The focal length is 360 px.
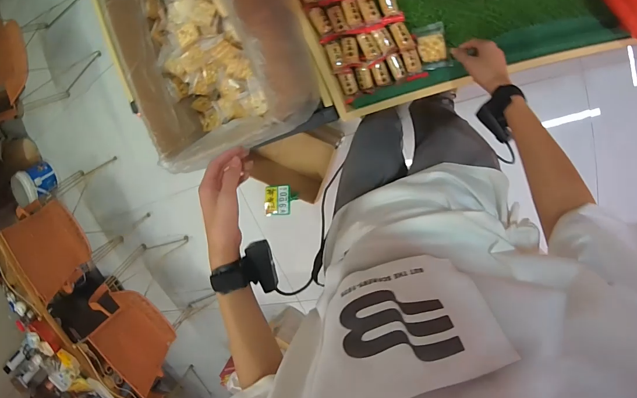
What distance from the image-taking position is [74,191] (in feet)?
6.785

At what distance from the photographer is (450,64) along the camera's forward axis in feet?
2.049

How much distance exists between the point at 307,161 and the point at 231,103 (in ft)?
2.569

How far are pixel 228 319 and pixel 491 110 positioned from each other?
49.2 centimetres

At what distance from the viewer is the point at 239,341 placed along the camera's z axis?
43.8 cm

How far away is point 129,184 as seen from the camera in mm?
1994

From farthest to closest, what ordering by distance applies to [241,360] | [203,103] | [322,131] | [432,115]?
[322,131] > [432,115] > [203,103] > [241,360]

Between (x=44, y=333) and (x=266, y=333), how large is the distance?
2376 millimetres

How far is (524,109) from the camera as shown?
439mm

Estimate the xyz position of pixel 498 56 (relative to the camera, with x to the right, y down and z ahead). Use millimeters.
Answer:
(298, -234, 501)

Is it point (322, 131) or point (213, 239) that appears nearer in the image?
point (213, 239)

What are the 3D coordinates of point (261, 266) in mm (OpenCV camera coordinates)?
(-76, 91, 472)

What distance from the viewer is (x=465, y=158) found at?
0.514 metres

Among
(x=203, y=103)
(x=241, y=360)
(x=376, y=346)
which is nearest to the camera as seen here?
(x=376, y=346)

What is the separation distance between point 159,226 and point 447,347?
217.4 cm

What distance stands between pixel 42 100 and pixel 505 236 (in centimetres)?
267.3

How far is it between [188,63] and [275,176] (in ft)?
3.129

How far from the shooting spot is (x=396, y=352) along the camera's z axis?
24.4 cm

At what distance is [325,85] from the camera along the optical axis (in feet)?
2.269

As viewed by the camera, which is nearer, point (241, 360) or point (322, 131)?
point (241, 360)

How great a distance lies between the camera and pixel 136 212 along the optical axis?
6.843 feet

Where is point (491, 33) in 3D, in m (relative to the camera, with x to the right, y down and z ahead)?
(0.337, -0.320, 0.583)

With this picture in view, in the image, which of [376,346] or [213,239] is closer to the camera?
[376,346]
